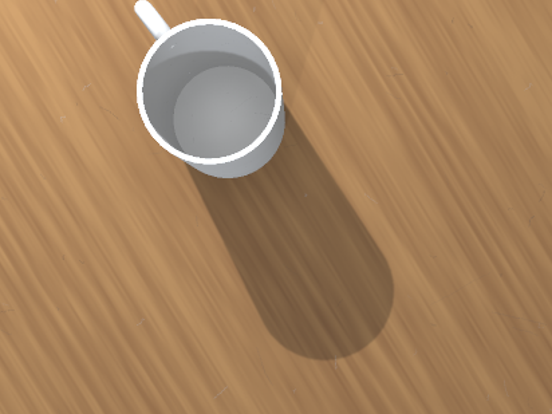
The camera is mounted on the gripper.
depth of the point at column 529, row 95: 47.8 cm.
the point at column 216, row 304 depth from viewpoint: 47.9 cm.
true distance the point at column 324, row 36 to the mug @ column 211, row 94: 8.7 cm.
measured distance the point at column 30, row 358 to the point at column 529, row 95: 38.6 cm.
